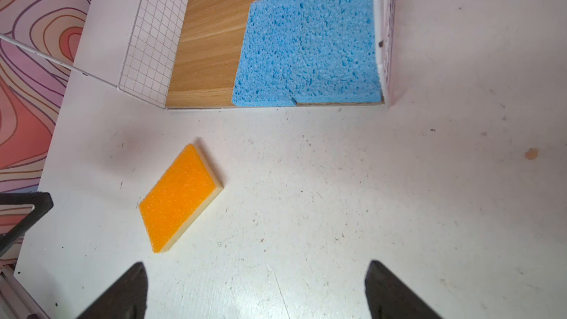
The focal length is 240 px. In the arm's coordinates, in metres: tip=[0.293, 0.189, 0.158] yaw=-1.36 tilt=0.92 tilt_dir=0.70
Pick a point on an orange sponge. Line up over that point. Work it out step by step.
Orange sponge: pixel (188, 186)
Spot straight below the gripper: (335, 244)
Error right in the picture ~ -0.164 m
Error up in the picture ~ 0.057 m
Picture right, in the arm's axes = (cos(yaw), sin(yaw)) = (cos(-1.36), sin(-1.36)) = (0.209, -0.978)
Picture up, in the arm's axes = (-sin(yaw), cos(yaw)) = (0.978, 0.209)
Move = error right * picture right + error up * picture up = -0.164 * (0.209, -0.978) + 0.057 * (0.978, 0.209) = (0.021, 0.172) m
New position = tip + move = (0.293, 0.189) + (0.021, 0.172) = (0.314, 0.361) m
Length of the move = sqrt(0.021**2 + 0.172**2) = 0.173 m
Already lined up (within 0.02 m)? 0.173 >= 0.02, so no
